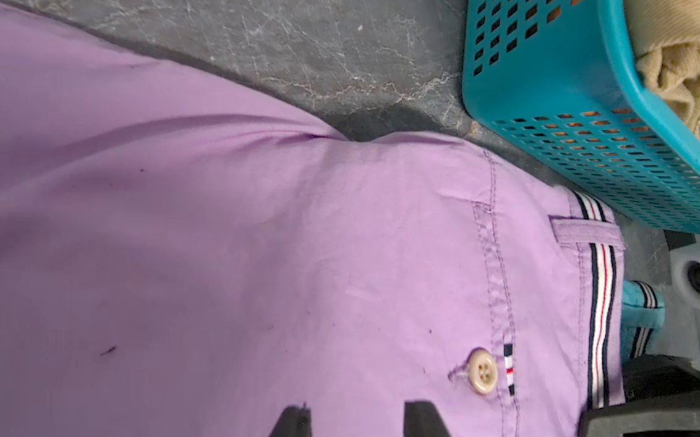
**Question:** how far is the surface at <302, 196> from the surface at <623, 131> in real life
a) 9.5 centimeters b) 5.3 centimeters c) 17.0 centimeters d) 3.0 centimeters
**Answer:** c)

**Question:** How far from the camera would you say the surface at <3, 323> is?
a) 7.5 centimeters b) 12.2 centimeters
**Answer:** b)

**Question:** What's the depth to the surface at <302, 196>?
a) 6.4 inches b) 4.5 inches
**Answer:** a)

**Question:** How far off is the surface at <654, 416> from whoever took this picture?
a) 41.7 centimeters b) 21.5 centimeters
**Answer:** b)

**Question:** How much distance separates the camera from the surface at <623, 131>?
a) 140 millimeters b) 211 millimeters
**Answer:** b)

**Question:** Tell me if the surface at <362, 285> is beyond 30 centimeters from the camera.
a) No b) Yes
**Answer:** a)

